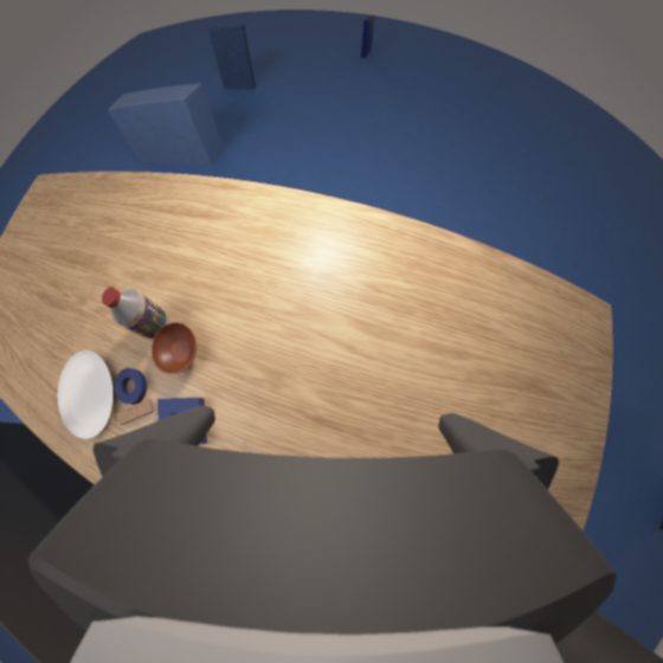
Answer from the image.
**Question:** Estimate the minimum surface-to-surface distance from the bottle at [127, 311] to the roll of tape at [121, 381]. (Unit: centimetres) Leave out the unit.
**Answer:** 6

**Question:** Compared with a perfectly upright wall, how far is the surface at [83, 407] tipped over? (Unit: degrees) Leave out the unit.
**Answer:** 90

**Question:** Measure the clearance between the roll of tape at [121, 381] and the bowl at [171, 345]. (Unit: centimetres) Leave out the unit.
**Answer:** 4

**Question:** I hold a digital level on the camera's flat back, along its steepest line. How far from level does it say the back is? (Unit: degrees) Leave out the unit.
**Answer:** 15

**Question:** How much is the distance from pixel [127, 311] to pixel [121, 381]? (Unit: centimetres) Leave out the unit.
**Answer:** 16

